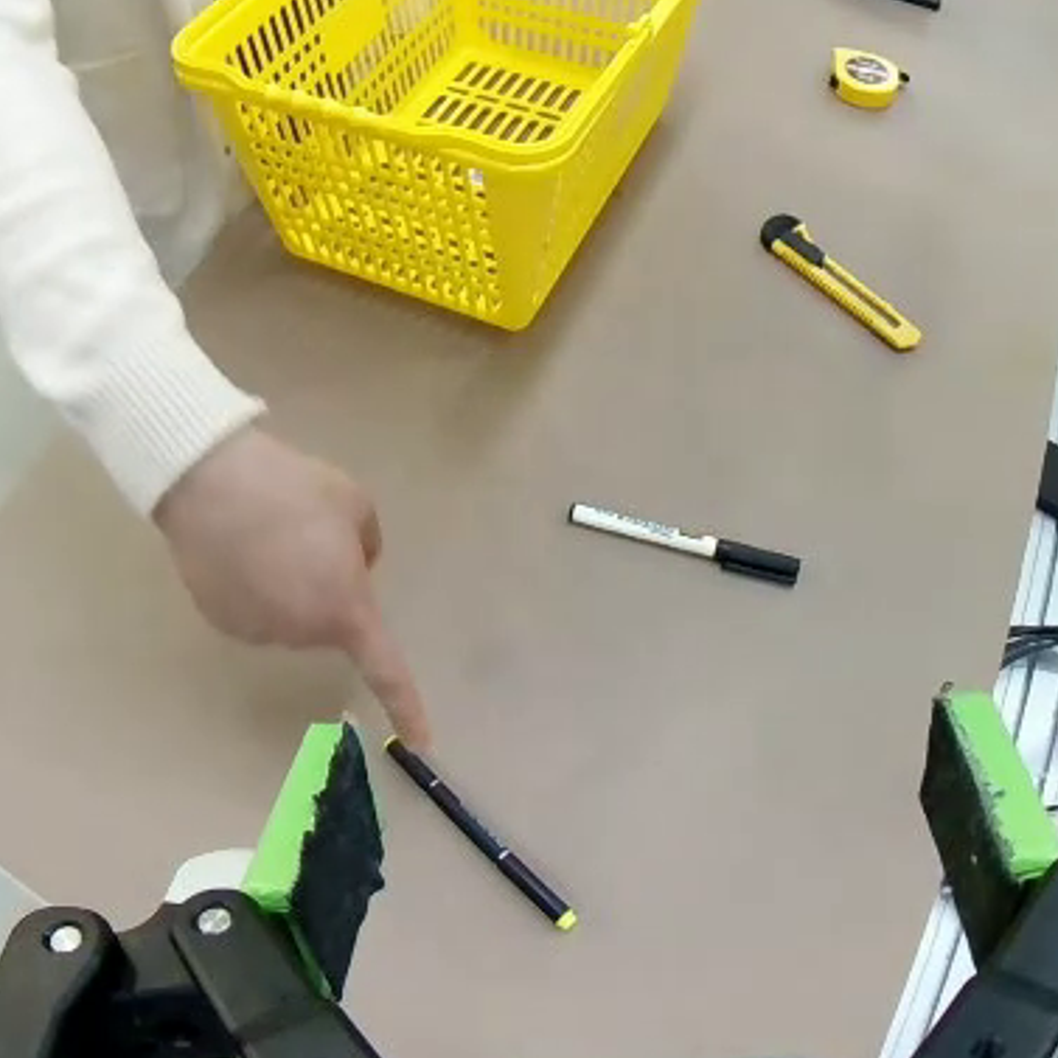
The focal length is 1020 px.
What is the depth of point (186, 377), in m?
0.412
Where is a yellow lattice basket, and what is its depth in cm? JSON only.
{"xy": [439, 79], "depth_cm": 80.1}
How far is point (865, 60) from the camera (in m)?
0.846
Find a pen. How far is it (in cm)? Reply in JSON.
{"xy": [402, 753], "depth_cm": 49.7}
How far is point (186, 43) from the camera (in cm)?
53.7
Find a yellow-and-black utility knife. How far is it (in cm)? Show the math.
Location: (781, 234)
Opposite edges: (768, 223), (918, 341)
Apparent size = √((918 − 768)² + (341 − 223)²) = 191 px
True size ≈ 13.9 cm
Depth = focal length × true size / apparent size = 1020 × 13.9 / 191 = 74.2 cm
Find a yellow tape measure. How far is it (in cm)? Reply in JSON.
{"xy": [862, 79], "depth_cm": 83.4}
